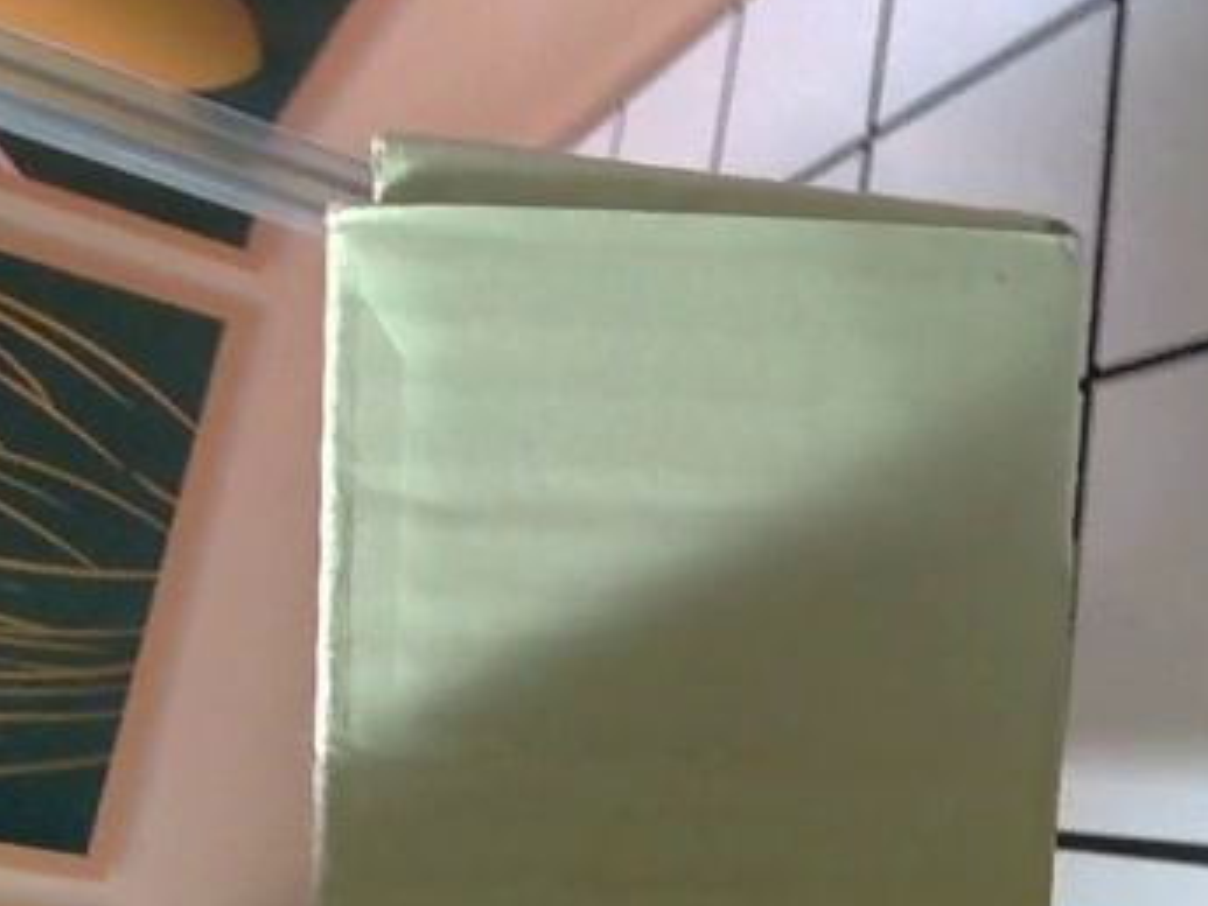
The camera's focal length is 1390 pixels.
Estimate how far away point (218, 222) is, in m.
0.806
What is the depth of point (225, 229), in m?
0.807
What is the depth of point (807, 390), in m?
0.073
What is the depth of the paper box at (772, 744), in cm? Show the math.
True size ≈ 4.0 cm
Edges: (319, 734), (1058, 751)
Size in the image = sqrt((1058 - 319)^2 + (751 - 734)^2) = 739 px
Depth = focal length * true size / size in the image = 1390 * 4.0 / 739 = 7.5 cm
